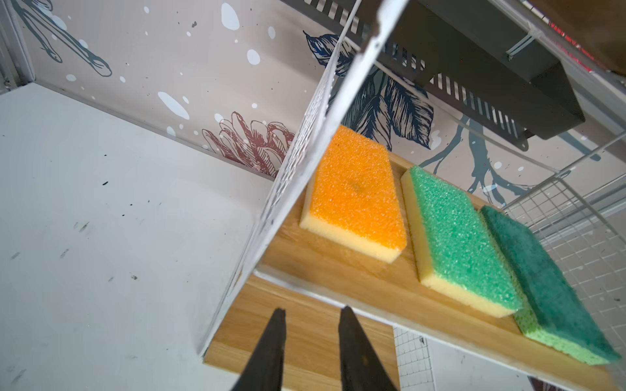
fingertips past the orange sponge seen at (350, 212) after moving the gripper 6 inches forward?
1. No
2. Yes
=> 2. Yes
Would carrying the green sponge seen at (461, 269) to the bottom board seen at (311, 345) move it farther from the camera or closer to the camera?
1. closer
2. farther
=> 2. farther
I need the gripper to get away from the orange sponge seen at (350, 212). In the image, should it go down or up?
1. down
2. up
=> 1. down
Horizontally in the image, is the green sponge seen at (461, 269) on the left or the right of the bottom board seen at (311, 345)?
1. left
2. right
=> 2. right
